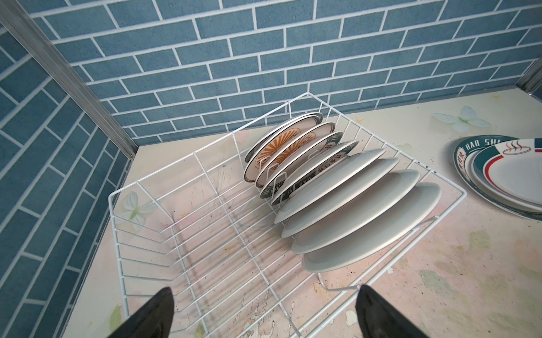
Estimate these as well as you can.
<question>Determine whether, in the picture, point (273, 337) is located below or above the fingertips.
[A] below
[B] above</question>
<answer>[A] below</answer>
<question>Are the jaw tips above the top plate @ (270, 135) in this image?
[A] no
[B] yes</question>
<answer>[A] no</answer>
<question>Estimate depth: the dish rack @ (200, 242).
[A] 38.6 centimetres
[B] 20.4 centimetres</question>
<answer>[A] 38.6 centimetres</answer>
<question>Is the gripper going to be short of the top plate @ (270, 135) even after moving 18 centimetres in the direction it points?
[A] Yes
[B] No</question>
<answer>[A] Yes</answer>
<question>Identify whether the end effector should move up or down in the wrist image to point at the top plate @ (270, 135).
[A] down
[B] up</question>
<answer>[B] up</answer>
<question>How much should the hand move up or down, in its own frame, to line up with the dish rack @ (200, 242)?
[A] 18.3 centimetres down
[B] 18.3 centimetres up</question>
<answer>[A] 18.3 centimetres down</answer>
